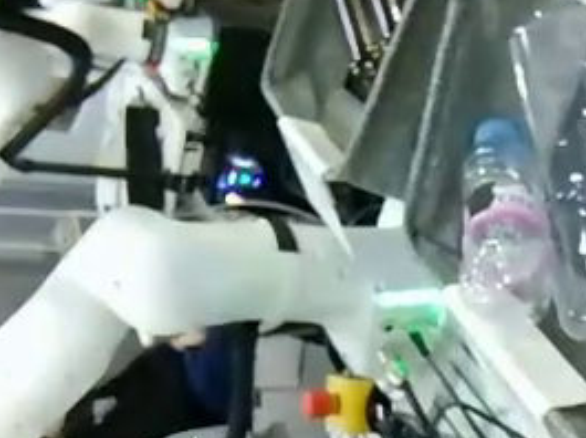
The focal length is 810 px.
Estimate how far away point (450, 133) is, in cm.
56.3
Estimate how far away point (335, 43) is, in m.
0.842
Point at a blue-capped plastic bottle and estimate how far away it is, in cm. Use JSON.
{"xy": [505, 220], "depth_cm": 48.2}
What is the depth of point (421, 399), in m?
0.929
